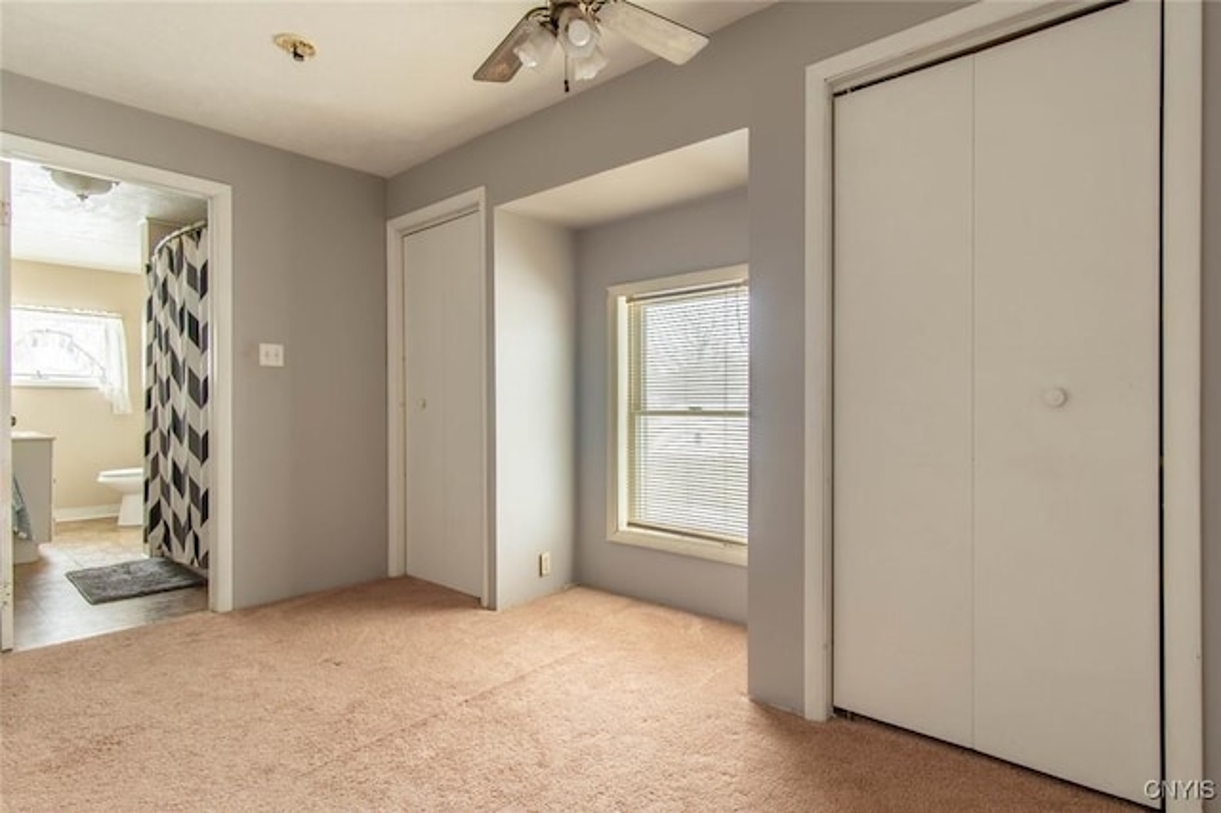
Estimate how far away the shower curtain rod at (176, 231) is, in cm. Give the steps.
Endpoints: (148, 230), (205, 228)
Actual span ≈ 37.9 cm
Span in pixels = √((205 - 148)² + (230 - 228)²) = 57 px
Focal length ≈ 640 px
Distance = focal length × actual span / span in pixels = 640 × 37.9 / 57 = 425.5 cm
